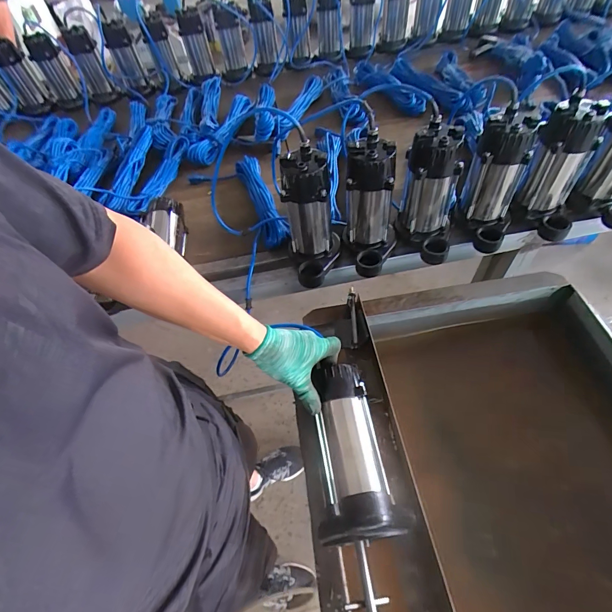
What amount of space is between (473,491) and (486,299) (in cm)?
36.9

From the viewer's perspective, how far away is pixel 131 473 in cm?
27.1

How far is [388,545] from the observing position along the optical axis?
499 millimetres

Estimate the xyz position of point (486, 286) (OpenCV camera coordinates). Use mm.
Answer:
(379, -41, 726)

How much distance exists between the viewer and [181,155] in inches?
43.52

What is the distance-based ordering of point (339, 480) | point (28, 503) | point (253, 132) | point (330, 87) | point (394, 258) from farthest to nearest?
point (330, 87) → point (253, 132) → point (394, 258) → point (339, 480) → point (28, 503)

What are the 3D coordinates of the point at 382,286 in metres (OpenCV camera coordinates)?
(0.223, -0.056, 1.014)

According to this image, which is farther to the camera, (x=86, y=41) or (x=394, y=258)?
(x=86, y=41)

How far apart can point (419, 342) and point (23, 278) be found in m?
0.73

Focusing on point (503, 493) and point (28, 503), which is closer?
point (28, 503)

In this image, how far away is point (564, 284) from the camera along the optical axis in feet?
2.35

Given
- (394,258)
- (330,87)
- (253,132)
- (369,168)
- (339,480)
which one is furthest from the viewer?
(330,87)

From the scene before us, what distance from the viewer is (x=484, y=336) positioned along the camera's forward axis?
2.604 feet

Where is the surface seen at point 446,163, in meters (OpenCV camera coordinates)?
(0.261, -0.264, 0.644)

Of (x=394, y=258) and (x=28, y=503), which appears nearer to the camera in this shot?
(x=28, y=503)

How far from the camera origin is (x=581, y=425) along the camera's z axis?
0.64 meters

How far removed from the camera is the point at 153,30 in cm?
134.9

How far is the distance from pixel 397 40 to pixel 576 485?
1572mm

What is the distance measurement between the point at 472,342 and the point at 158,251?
686mm

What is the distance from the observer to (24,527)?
17.8 cm

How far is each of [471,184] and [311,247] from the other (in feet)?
1.25

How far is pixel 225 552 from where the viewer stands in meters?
0.40

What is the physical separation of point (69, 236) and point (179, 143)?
92.0cm
